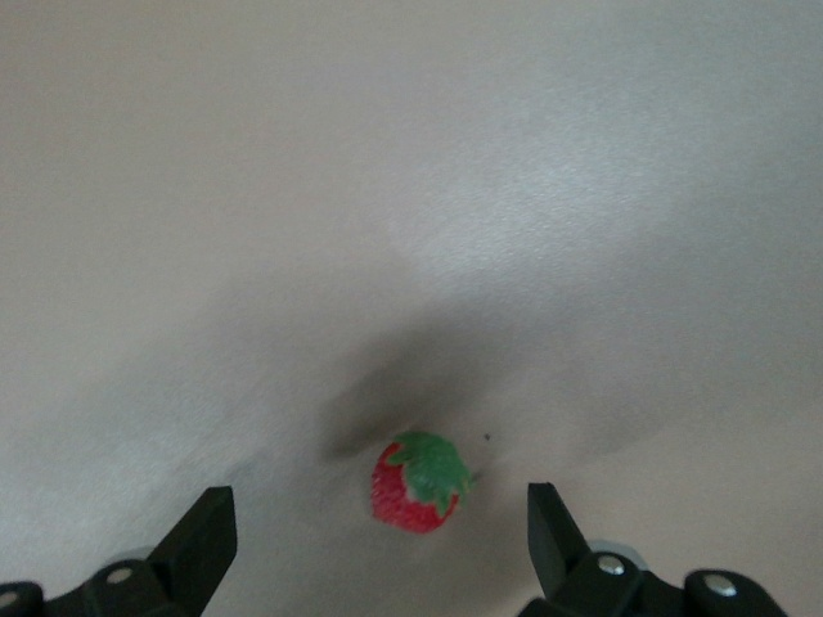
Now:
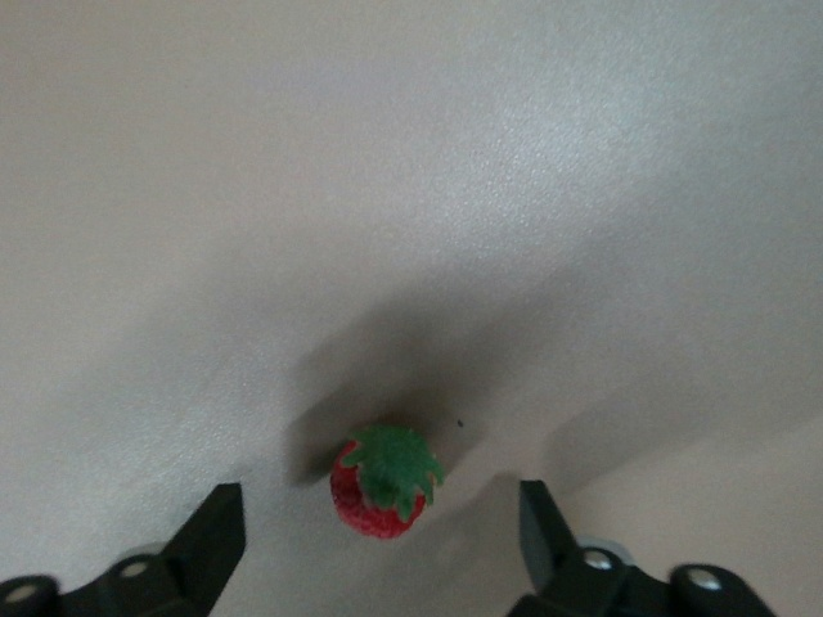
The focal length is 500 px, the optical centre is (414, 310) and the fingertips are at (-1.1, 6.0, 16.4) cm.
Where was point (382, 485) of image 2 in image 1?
[424, 483]
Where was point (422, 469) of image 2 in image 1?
[457, 472]
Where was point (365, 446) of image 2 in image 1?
[409, 448]
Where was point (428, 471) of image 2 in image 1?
[462, 474]
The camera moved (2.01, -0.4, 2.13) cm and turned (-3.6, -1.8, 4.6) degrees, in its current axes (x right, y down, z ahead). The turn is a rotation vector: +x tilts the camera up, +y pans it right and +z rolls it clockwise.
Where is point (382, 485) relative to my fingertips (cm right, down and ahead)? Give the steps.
Same point in image 1: (424, 483)
Lens distortion: small
Without the rotation = (424, 483) rotated by (3.6, 1.8, -4.6) degrees = (452, 447)
Parallax in x = 452 - 382 = 70 px
Pixels from centre = 452 - 414 = 38 px
Depth = (focal length × move right - pixels from centre × move ahead) / parallax = (500 × 2.01 - 38 × 2.13) / 70 = (1005 - 80.94) / 70 = 924.06 / 70 = 13.2 cm
Right of the camera = (x - centre x) × depth / focal length = (382 - 414) × 13.2 / 500 = -0.8 cm
Down from the camera = (y - centre y) × depth / focal length = (485 - 310) × 13.2 / 500 = 4.6 cm
From the fingertips = (right, down, depth) - fingertips = (-0.8, 4.6, 13.2) - (-1.1, 6.0, 16.4) = (0.3, -1.4, -3.2) cm
Between the fingers? maybe
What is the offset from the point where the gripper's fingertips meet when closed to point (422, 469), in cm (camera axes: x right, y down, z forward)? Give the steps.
Same point in image 1: (457, 472)
Lens distortion: small
Without the rotation = (457, 472) rotated by (3.6, 1.8, -4.6) degrees = (483, 434)
Parallax in x = 483 - 422 = 61 px
Pixels from centre = 483 - 414 = 69 px
Depth = (focal length × move right - pixels from centre × move ahead) / parallax = (500 × 2.01 - 69 × 2.13) / 61 = (1005 - 146.97) / 61 = 858.03 / 61 = 14.1 cm
Right of the camera = (x - centre x) × depth / focal length = (422 - 414) × 14.1 / 500 = 0.2 cm
Down from the camera = (y - centre y) × depth / focal length = (469 - 310) × 14.1 / 500 = 4.5 cm
From the fingertips = (right, down, depth) - fingertips = (0.2, 4.5, 14.1) - (-1.1, 6.0, 16.4) = (1.3, -1.5, -2.3) cm
Between the fingers? maybe
